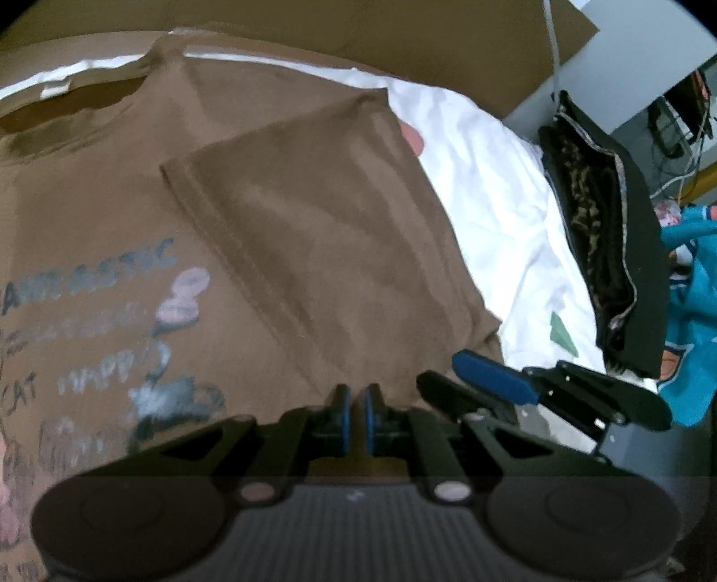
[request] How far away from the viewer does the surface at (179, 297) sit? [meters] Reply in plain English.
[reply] From the viewpoint of this photo, the surface at (179, 297) is 0.132m away.
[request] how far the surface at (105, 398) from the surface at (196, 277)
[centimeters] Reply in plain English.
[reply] Straight-line distance, the surface at (105, 398) to the surface at (196, 277): 6.8cm.
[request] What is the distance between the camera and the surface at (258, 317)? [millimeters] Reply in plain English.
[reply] From the viewpoint of this photo, the surface at (258, 317) is 145mm away.
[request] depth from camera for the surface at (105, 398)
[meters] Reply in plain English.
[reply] The z-distance from the camera to the surface at (105, 398) is 0.104m.
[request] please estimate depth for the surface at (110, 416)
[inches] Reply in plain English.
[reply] Relative to the camera, the surface at (110, 416) sits at a depth of 4.1in.
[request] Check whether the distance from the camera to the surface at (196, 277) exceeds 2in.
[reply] yes
